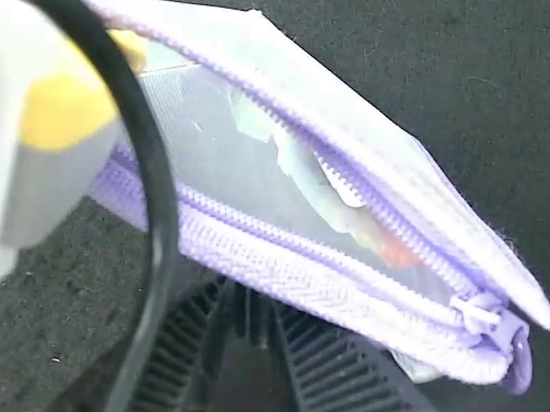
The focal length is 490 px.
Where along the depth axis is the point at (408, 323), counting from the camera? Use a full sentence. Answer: From the look of it, the point at (408, 323) is 111 mm from the camera.
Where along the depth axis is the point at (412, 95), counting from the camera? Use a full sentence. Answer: From the look of it, the point at (412, 95) is 286 mm from the camera.
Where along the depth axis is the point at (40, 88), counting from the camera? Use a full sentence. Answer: From the look of it, the point at (40, 88) is 75 mm from the camera.
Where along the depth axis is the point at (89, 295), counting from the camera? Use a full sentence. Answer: From the look of it, the point at (89, 295) is 276 mm from the camera.
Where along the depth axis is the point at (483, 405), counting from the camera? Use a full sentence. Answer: From the look of it, the point at (483, 405) is 271 mm from the camera.
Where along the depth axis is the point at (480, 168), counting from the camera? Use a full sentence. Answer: From the look of it, the point at (480, 168) is 283 mm from the camera.
